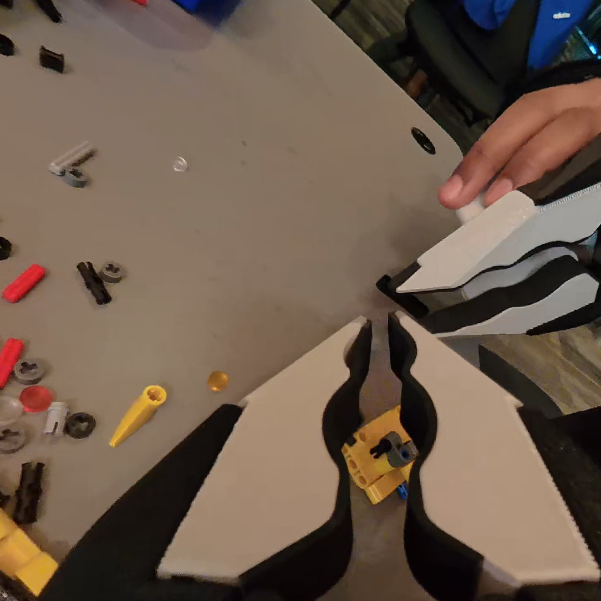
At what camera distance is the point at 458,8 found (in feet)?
6.446

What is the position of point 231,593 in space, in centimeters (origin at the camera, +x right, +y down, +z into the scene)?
(-0.9, 4.1, 6.0)

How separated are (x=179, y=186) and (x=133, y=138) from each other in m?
0.028

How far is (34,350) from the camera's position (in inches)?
6.33

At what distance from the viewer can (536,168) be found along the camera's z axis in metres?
0.199

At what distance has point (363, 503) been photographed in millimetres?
185

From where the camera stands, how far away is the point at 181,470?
0.082 m

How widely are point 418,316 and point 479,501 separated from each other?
0.223m

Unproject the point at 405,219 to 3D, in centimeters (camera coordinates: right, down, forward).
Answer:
(8.7, -6.1, 35.5)

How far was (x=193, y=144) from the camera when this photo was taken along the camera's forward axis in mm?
265

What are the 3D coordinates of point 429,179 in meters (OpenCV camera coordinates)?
(0.127, -0.111, 0.425)

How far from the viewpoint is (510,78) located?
6.533ft

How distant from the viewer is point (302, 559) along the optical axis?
63mm

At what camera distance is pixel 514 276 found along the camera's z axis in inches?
8.24
